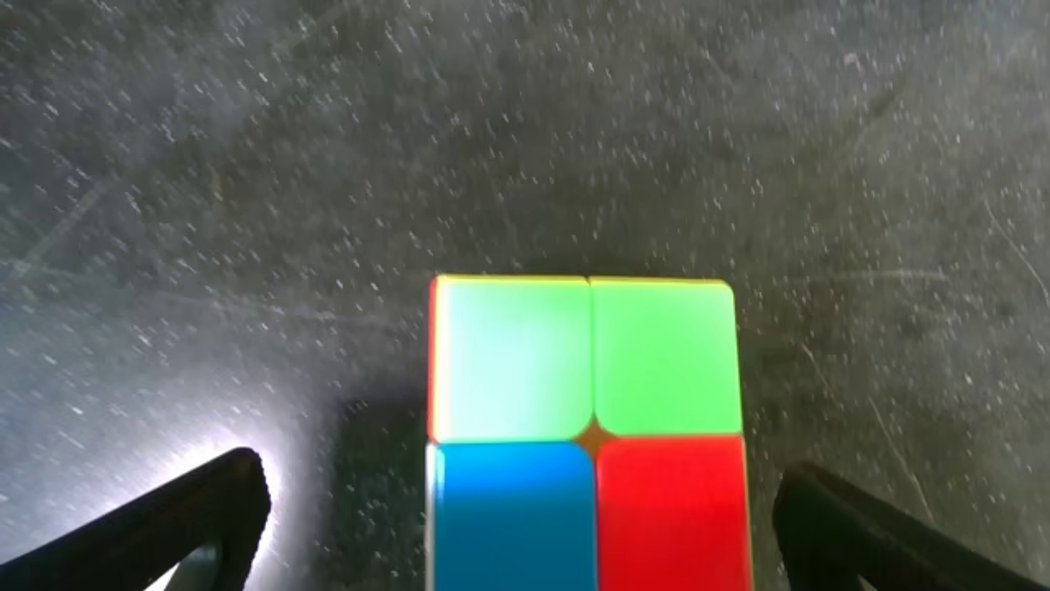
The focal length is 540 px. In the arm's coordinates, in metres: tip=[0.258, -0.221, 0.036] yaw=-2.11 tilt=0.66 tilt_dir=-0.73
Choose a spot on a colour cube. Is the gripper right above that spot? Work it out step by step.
Colour cube: at (584, 435)
Where the gripper would land: (523, 465)
Gap right in the picture ≈ 0.007 m
Gap up in the picture ≈ 0.008 m
Picture right, in the arm's axes = (cos(yaw), sin(yaw)) = (cos(-2.11), sin(-2.11)) = (-0.513, -0.858)
Picture up, in the arm's axes = (-sin(yaw), cos(yaw)) = (0.858, -0.513)
Move = gap right × picture right + gap up × picture up = 0.007 × (-0.513, -0.858) + 0.008 × (0.858, -0.513) = (0.003, -0.010) m
New position = tip + move = (0.258, -0.221) + (0.003, -0.010) = (0.261, -0.231) m
Length of the move = √(0.003² + (-0.010)²) = 0.010 m
Lined up (within 0.02 m)? 0.010 < 0.02, so yes
